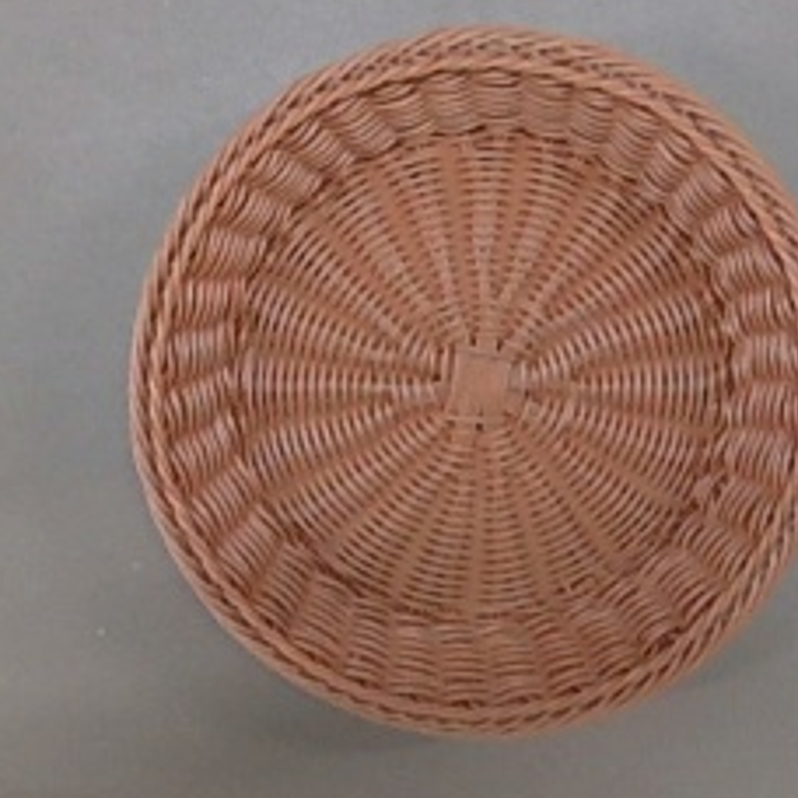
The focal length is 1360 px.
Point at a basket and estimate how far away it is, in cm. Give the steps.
Pixel: (481, 376)
Endpoints: (486, 29), (486, 733)
Apparent span = 733 - 29 = 704 px
Real span ≈ 29.2 cm
Depth = focal length × real span / apparent span = 1360 × 29.2 / 704 = 56.4 cm
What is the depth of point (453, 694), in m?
0.59
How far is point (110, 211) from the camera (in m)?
0.60
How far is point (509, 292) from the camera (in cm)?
59.3
